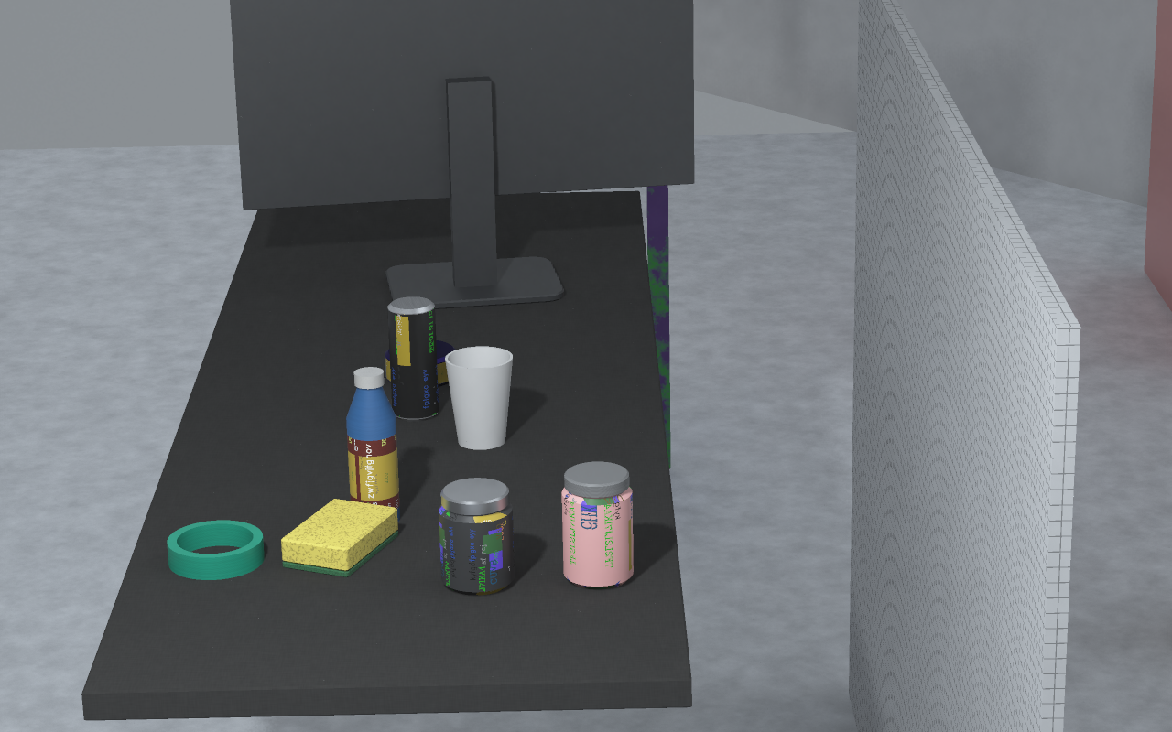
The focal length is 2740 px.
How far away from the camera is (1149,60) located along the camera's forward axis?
21.766ft

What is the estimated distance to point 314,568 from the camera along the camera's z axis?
8.886ft

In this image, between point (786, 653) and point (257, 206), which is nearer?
point (257, 206)

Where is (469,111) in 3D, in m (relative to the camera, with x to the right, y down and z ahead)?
(-0.147, -0.322, 3.460)

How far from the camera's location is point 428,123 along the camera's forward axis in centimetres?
348.4

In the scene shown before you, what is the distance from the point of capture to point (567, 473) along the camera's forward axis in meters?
2.648

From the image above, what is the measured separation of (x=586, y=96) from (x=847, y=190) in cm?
349.6

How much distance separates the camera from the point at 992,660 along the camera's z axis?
276.4cm

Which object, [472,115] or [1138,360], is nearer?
[472,115]

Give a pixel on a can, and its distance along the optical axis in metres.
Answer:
(413, 359), 3.075 metres

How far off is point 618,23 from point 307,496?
88.0 centimetres

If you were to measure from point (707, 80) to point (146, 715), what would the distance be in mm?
5601

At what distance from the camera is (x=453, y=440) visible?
3.046 m

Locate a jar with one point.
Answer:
[597,525]

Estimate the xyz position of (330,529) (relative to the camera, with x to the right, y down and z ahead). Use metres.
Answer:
(-0.255, 0.163, 2.734)

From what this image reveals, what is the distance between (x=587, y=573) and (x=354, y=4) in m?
1.051

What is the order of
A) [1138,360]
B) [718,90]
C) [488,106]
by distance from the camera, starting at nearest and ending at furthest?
1. [488,106]
2. [1138,360]
3. [718,90]

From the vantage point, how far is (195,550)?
2.769 metres

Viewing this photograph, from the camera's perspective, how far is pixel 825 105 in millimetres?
7552
